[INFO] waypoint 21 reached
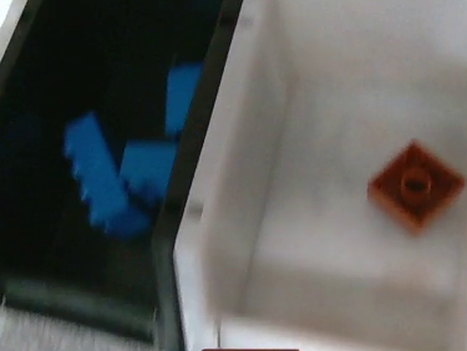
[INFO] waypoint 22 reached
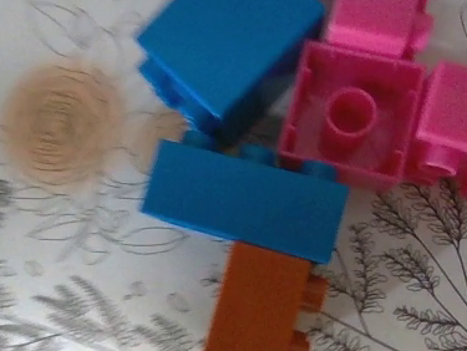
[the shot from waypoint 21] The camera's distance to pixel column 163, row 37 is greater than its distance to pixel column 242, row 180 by 69 mm.
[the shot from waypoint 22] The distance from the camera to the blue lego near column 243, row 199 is 116 mm.
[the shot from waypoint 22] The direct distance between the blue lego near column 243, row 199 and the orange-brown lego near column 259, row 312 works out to 27 mm.
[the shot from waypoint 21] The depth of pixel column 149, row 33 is 286 mm.
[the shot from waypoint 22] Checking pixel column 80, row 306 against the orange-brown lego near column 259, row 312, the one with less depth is the orange-brown lego near column 259, row 312.
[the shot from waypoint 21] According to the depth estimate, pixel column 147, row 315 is 211 mm from the camera.
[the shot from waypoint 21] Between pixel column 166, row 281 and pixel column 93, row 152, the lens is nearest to pixel column 166, row 281.
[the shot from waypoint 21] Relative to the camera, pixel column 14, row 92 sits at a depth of 247 mm.
